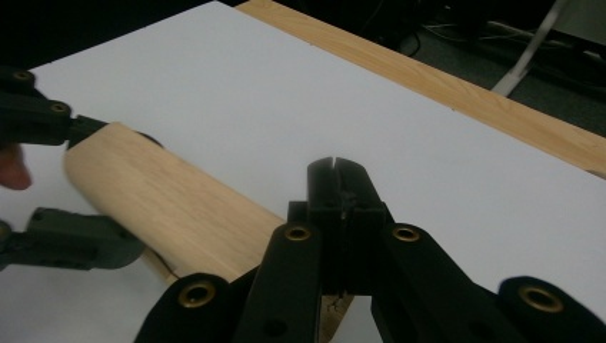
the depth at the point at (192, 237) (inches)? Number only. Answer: 3.7
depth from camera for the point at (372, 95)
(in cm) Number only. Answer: 34.8
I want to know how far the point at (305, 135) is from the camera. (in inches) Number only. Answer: 12.0
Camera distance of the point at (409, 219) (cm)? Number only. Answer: 24.6
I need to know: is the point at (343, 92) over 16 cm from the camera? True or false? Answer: true
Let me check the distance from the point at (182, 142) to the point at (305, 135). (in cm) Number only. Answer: 11.7
